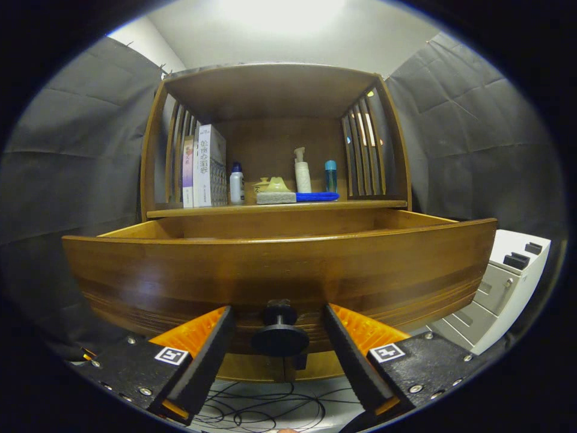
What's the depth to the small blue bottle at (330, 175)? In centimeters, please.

59.5 centimeters

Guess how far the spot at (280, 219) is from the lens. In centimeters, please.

43.7 centimeters

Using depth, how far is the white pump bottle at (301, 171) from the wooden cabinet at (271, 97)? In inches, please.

11.4 inches

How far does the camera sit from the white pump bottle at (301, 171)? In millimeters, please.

597 millimeters

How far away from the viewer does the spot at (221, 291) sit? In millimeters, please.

139 millimeters

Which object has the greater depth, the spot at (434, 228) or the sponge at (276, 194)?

The sponge at (276, 194)

